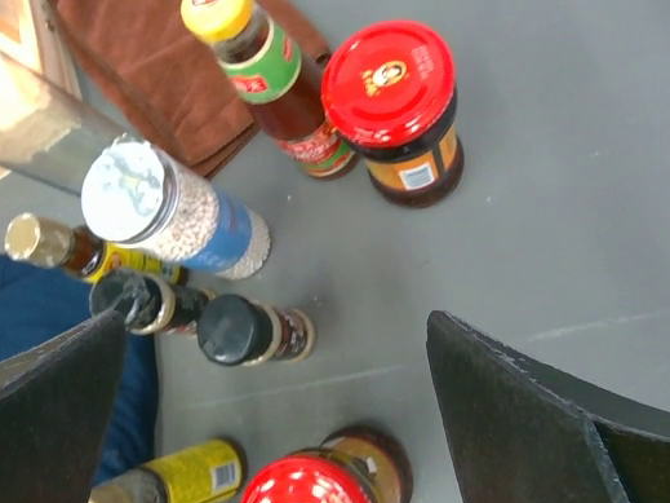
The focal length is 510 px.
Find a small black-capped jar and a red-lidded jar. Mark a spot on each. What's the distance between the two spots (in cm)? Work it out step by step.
Small black-capped jar: pixel (245, 332), depth ~ 28.2 cm
Red-lidded jar: pixel (389, 87), depth ~ 24.7 cm
Difference in the image plane ~ 14.5 cm
Depth difference = 28.2 - 24.7 = 3.5 cm
Straight-line distance = sqrt(difference in the image plane**2 + depth difference**2) = sqrt(14.5**2 + 3.5**2) = 14.9 cm
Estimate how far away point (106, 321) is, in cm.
13.3
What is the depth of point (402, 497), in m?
0.302
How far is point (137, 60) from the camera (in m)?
0.473
